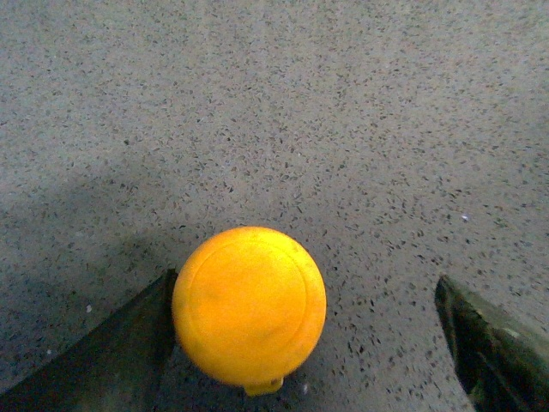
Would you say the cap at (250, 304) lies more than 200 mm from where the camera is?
No.
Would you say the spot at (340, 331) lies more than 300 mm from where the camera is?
No.
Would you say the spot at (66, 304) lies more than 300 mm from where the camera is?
No.
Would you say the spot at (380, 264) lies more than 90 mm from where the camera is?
Yes.
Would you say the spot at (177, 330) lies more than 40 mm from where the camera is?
Yes.
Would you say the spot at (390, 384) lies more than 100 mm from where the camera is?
Yes.
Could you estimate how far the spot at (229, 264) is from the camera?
Depth: 87 mm.
